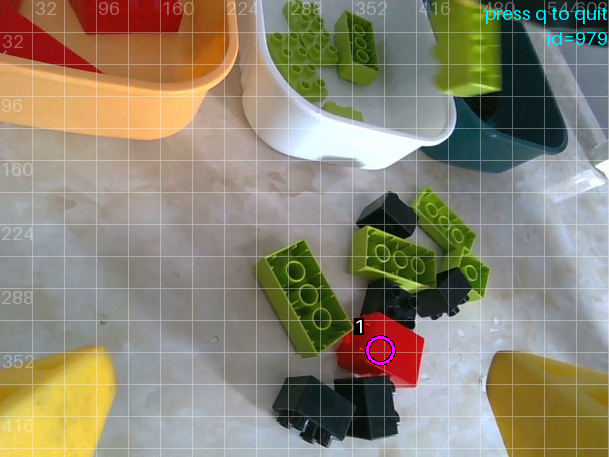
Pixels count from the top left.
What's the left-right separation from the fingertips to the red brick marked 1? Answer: Right by 4.7 cm
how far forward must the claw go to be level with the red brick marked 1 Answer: 9.8 cm
